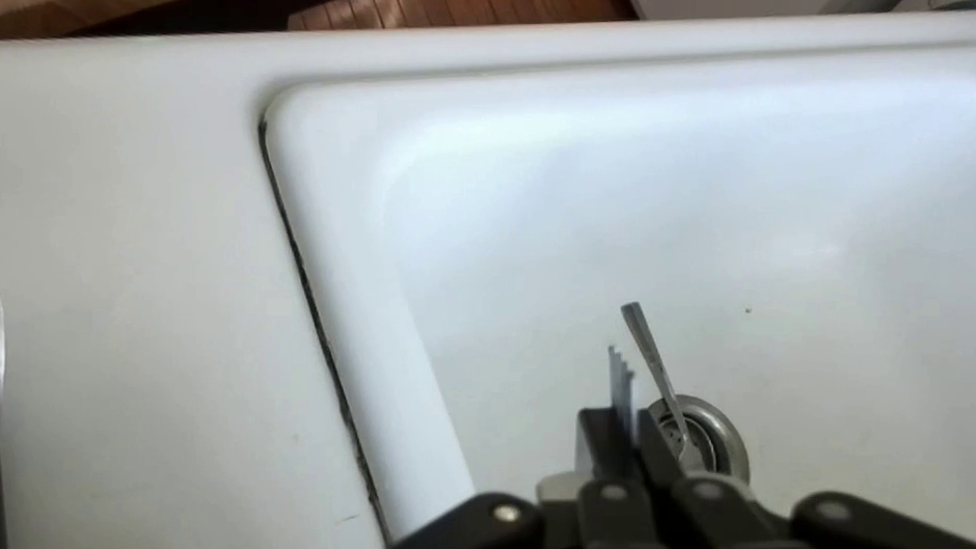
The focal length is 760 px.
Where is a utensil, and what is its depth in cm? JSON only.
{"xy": [633, 314], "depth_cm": 65.2}
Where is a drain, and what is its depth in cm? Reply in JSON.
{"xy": [716, 455], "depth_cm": 64.3}
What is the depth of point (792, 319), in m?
0.708
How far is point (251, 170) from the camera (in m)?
0.373
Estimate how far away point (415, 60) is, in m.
0.432
